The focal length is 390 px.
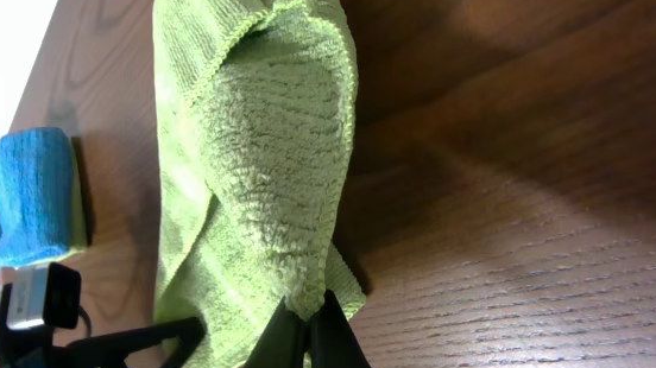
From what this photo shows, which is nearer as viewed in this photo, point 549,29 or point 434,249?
point 549,29

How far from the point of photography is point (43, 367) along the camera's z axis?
8.01 inches

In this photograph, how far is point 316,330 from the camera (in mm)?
72

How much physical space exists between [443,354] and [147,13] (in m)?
0.30

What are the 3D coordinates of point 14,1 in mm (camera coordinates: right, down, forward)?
(-385, -225, 444)

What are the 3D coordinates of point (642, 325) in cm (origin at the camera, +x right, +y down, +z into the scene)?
(8.8, 4.0, 11.4)

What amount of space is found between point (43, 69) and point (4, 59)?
0.10 metres

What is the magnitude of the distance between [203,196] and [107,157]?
0.21 meters

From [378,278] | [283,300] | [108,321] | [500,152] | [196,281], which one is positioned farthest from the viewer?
[108,321]

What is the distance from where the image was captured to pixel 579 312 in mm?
123

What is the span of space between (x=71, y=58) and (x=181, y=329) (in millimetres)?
344

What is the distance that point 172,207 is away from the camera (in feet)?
0.77

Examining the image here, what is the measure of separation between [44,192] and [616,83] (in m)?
0.45

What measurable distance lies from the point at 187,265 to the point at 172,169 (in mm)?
62

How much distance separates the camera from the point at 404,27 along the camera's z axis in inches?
6.01

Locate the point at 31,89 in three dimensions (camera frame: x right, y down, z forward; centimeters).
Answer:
(-43.9, -14.0, 53.8)

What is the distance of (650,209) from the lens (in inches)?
4.34

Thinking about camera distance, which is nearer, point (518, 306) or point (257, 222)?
point (257, 222)

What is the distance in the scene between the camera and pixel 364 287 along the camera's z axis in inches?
6.83

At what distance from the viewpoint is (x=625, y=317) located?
11.6cm

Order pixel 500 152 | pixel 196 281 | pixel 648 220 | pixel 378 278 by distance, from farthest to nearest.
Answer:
1. pixel 196 281
2. pixel 378 278
3. pixel 500 152
4. pixel 648 220

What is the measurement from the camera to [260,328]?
210 millimetres

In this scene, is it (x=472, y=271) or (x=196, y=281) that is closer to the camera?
(x=472, y=271)
